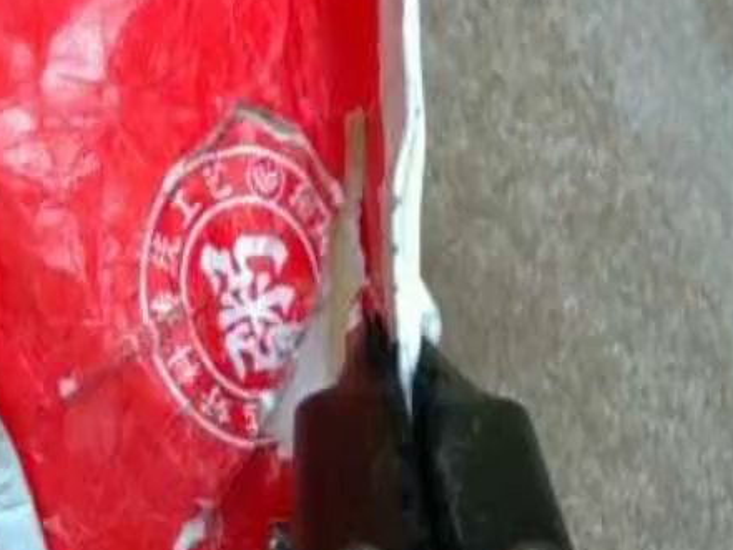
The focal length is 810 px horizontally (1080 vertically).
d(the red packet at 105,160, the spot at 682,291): 15.4 cm
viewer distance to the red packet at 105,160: 14.1 cm
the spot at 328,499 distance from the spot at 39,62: 8.0 cm
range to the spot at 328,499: 10.6 cm
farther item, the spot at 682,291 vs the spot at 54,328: the spot at 682,291
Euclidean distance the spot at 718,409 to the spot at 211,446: 14.2 cm
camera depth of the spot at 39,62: 14.1 cm
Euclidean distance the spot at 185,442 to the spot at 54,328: 2.6 cm
